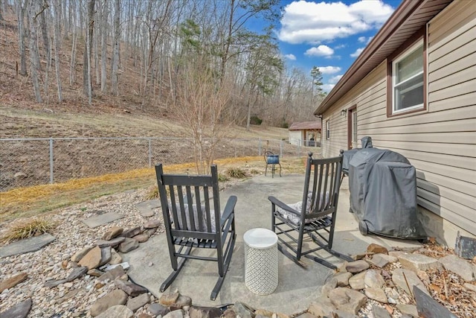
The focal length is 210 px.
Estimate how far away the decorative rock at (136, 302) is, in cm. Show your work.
Endpoints: (127, 307), (149, 293)
Real size: about 19.9 cm
Apparent size = sqrt((149 - 127)^2 + (307 - 293)^2) = 26 px
Depth = focal length * real size / apparent size = 210 * 19.9 / 26 = 160.7 cm
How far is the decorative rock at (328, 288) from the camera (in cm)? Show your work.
Endpoints: (321, 294), (336, 279)
Real size: about 17.9 cm
Apparent size = sqrt((336 - 321)^2 + (294 - 279)^2) = 21 px
Depth = focal length * real size / apparent size = 210 * 17.9 / 21 = 179.0 cm
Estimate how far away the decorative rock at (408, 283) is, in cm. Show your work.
Endpoints: (392, 271), (429, 294)
Real size: about 33.8 cm
Apparent size = sqrt((429 - 392)^2 + (294 - 271)^2) = 44 px
Depth = focal length * real size / apparent size = 210 * 33.8 / 44 = 161.3 cm
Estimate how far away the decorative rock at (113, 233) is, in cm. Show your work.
Endpoints: (102, 238), (123, 228)
Real size: about 27.4 cm
Apparent size = sqrt((123 - 102)^2 + (238 - 228)^2) = 23 px
Depth = focal length * real size / apparent size = 210 * 27.4 / 23 = 250.2 cm
